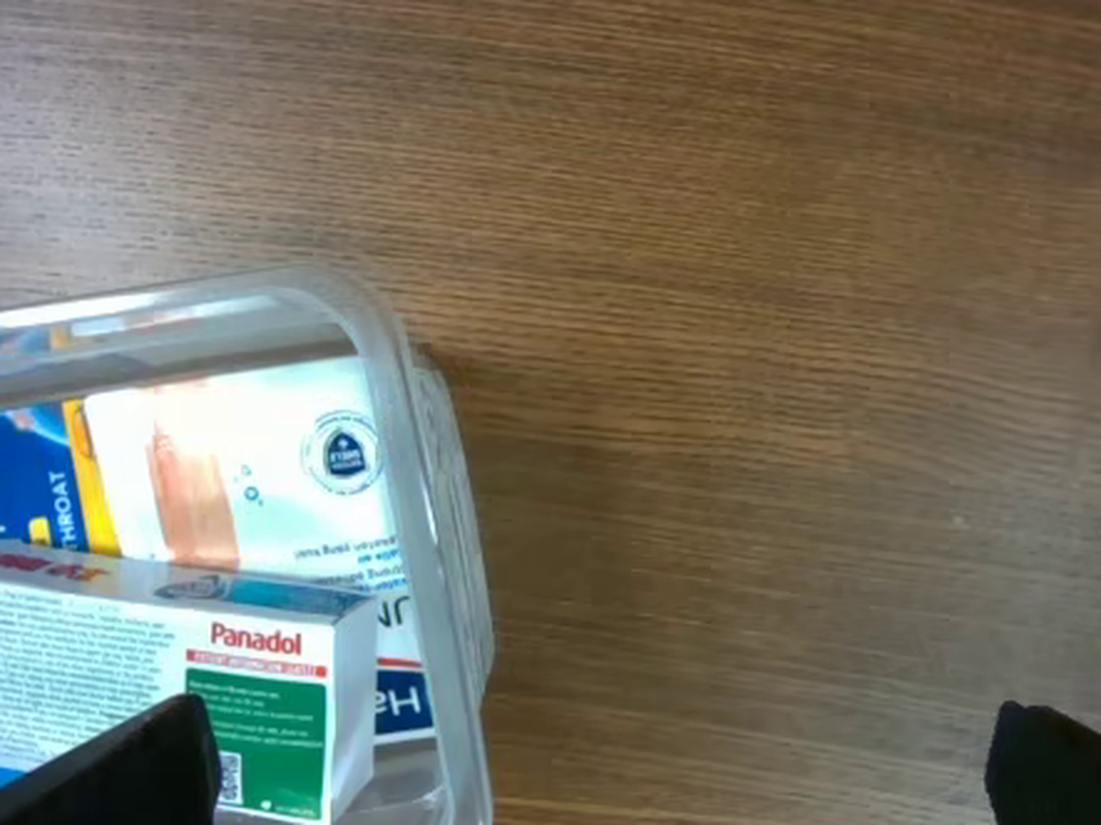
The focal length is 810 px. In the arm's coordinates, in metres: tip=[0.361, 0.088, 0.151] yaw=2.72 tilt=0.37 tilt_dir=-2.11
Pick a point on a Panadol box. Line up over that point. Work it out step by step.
Panadol box: pixel (43, 642)
Where the gripper would land: (602, 518)
Error right in the picture ≈ -0.132 m
Error up in the picture ≈ -0.019 m
Picture right, in the arm's axes = (cos(yaw), sin(yaw)) = (cos(2.72), sin(2.72)) = (-0.912, 0.409)
Picture up, in the arm's axes = (-sin(yaw), cos(yaw)) = (-0.409, -0.912)
Move = error right × picture right + error up × picture up = -0.132 × (-0.912, 0.409) + (-0.019) × (-0.409, -0.912) = (0.128, -0.037) m
Target = tip + move = (0.361, 0.088) + (0.128, -0.037) = (0.489, 0.051) m
Distance to move = √(0.128² + (-0.037)²) = 0.133 m
Lined up before the move (within 0.02 m)? 0.133 ≥ 0.02, so no
